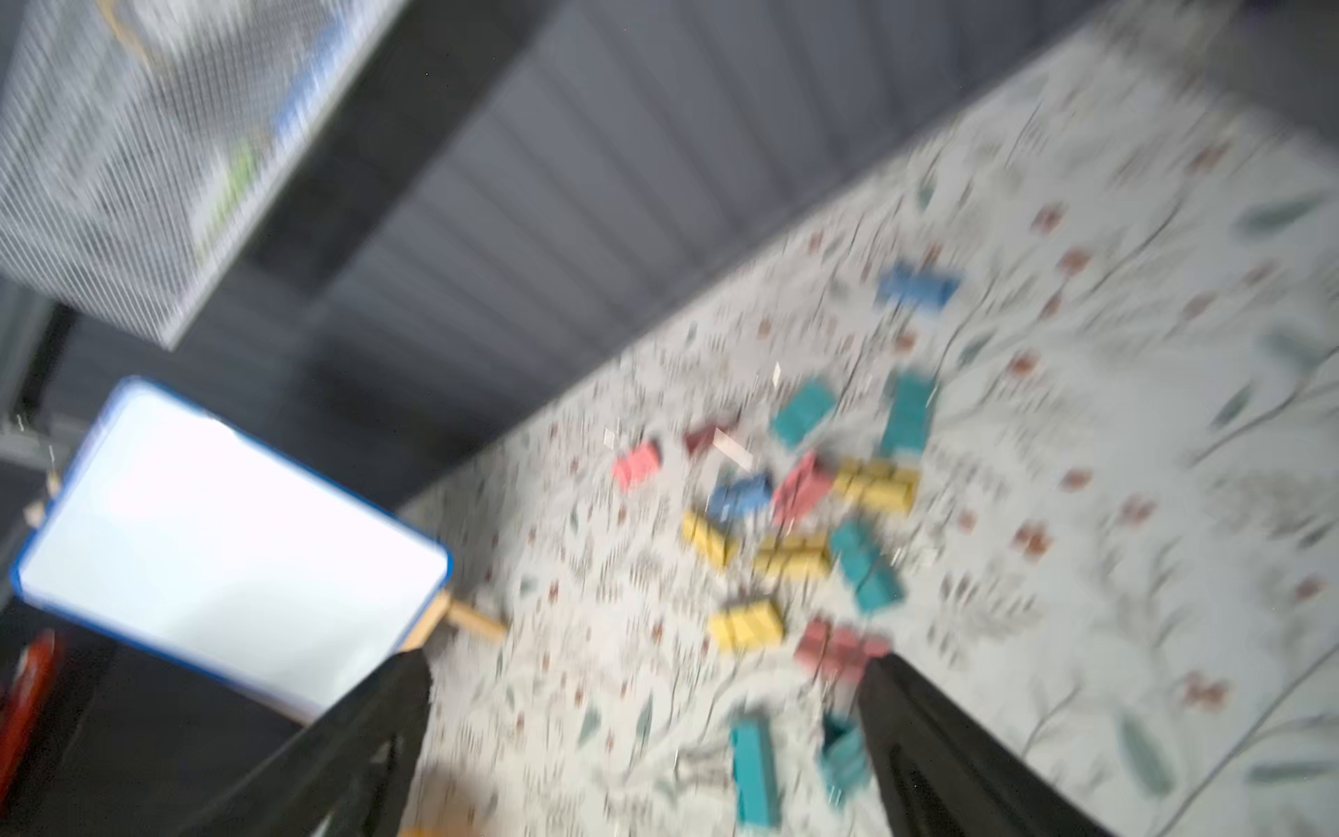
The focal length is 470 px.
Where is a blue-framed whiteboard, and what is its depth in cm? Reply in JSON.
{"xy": [197, 547], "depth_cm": 41.1}
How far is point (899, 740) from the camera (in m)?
0.08
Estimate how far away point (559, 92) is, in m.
0.39
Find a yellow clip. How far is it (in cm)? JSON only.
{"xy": [872, 483], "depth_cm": 33.0}
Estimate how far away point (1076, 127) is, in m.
0.35
